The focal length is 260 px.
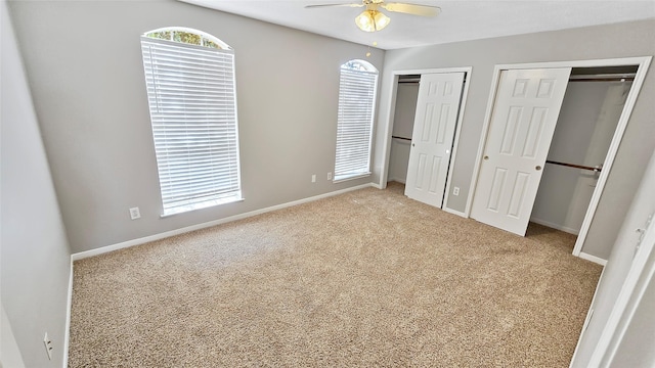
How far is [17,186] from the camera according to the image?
4.27ft

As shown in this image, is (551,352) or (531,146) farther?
(531,146)

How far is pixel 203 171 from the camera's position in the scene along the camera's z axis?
3002mm

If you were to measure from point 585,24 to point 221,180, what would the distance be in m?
4.13

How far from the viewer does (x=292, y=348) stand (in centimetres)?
169

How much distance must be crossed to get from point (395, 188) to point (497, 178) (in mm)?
1800

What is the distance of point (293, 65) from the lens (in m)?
3.37

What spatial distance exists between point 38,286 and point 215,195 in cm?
191

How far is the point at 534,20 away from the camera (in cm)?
252

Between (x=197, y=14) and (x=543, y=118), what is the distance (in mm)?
3906

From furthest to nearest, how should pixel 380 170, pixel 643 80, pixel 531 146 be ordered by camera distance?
pixel 380 170 → pixel 531 146 → pixel 643 80

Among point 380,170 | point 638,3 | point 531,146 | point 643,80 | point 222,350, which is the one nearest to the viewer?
point 222,350

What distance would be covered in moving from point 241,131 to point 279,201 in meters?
1.16

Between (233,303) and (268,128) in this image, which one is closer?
(233,303)

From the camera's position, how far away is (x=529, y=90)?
3062mm

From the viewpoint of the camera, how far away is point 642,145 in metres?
2.45

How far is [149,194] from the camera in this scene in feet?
8.86

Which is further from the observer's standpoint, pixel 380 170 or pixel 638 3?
pixel 380 170

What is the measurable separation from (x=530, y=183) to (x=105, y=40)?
4638 millimetres

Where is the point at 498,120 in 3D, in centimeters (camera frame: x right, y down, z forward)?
(219, -82, 335)

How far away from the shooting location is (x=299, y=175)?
3.89 metres

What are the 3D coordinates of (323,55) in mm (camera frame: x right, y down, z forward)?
(-50, -1788, 3639)

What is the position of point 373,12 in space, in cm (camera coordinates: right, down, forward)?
(32, -121, 184)
